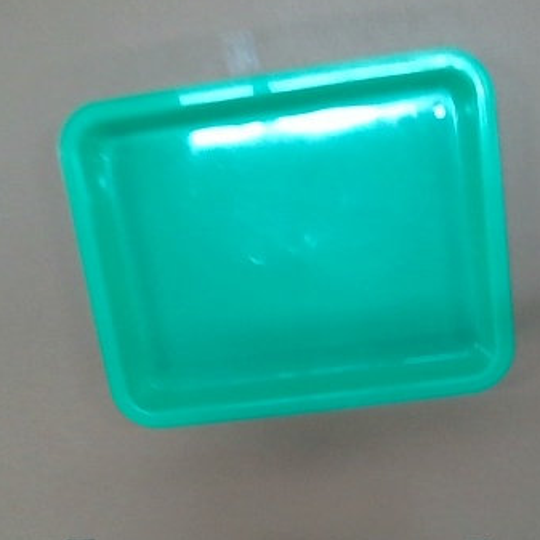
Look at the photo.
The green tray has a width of 13.0 inches.
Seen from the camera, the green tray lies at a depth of 20.0 inches.
